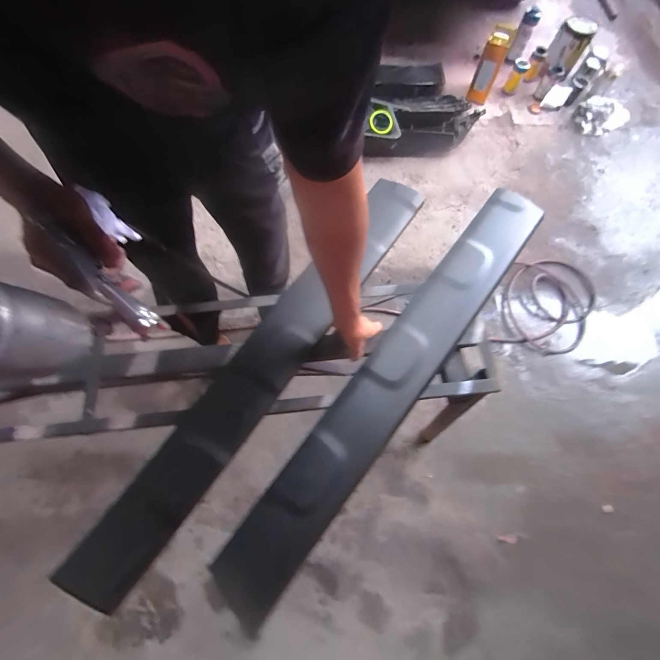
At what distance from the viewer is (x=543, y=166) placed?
1.423 meters

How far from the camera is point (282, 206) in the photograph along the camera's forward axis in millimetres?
617

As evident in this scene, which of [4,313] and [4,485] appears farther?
[4,485]

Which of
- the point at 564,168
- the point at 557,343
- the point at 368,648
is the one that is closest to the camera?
the point at 368,648

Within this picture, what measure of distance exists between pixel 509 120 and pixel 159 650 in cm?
250.6

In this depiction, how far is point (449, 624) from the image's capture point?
36.35 inches

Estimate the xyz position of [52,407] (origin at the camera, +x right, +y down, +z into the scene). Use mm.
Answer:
(-947, 265, 1069)

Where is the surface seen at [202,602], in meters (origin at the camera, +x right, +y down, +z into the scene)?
(-0.355, 0.757, 0.869)

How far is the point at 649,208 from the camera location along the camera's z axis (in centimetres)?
138.2

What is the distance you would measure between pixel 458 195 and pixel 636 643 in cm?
157.8

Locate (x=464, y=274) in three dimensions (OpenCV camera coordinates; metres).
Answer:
(0.306, -0.126, 0.713)

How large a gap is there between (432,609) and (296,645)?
38.8cm

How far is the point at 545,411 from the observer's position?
1112mm

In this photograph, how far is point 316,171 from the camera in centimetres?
31.0

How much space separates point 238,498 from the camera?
101.2 cm

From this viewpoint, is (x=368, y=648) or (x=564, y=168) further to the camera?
(x=564, y=168)

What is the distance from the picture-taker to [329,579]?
0.926 m

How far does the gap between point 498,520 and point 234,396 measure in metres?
0.917

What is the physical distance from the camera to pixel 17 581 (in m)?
0.902

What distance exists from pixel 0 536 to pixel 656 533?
78.12 inches

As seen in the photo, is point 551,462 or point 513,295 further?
point 513,295

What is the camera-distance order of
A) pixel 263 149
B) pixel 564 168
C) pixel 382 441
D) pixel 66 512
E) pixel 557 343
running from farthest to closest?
pixel 564 168, pixel 557 343, pixel 66 512, pixel 382 441, pixel 263 149

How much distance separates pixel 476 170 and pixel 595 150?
1.999 ft
